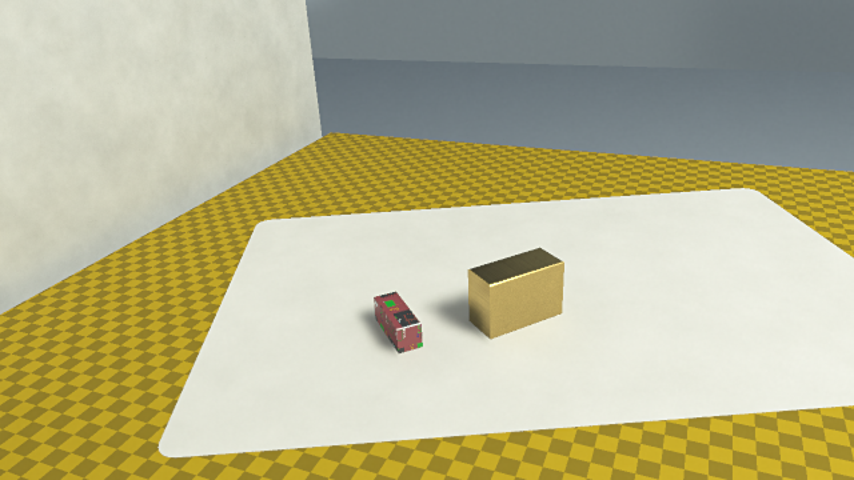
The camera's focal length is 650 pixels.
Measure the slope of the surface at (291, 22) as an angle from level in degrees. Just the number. 90
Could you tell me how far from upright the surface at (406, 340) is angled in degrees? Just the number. 0
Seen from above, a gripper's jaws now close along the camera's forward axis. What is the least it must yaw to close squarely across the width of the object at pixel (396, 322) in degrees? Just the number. 67
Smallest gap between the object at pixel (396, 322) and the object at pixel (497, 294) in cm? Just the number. 5
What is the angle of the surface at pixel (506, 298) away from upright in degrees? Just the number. 0
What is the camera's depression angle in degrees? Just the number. 26
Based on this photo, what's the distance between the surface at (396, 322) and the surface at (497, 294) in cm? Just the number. 9
